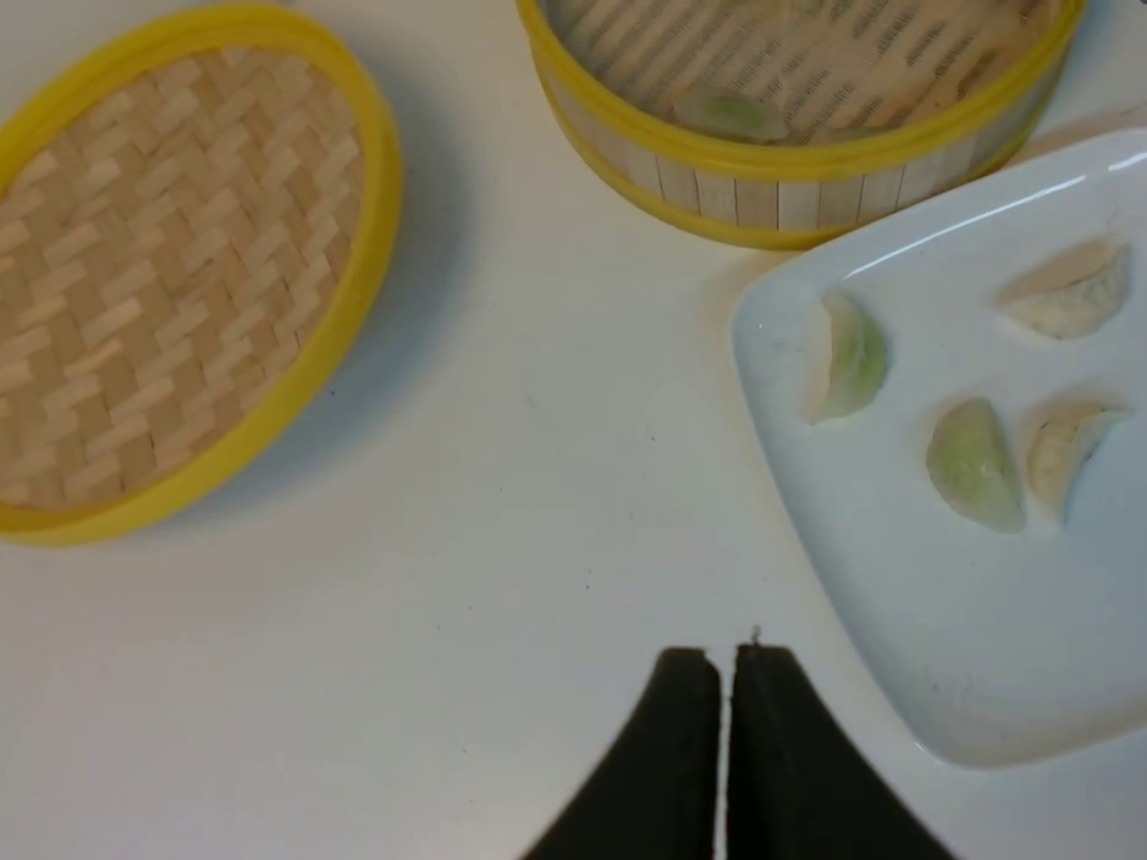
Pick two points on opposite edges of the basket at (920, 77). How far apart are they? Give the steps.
Physical size ≈ 21.5 cm
Edges: (560, 124), (1035, 124)
Apparent size = 1035 - 560 = 475 px
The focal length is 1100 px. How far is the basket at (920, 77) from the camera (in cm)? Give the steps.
Depth = focal length * physical size / apparent size = 1100 * 21.5 / 475 = 49.8 cm
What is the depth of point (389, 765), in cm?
44.7
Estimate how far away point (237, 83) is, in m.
0.513
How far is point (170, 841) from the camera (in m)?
0.444
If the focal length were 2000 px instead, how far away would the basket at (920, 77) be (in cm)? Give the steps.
Depth = focal length * physical size / apparent size = 2000 * 21.5 / 475 = 90.5 cm
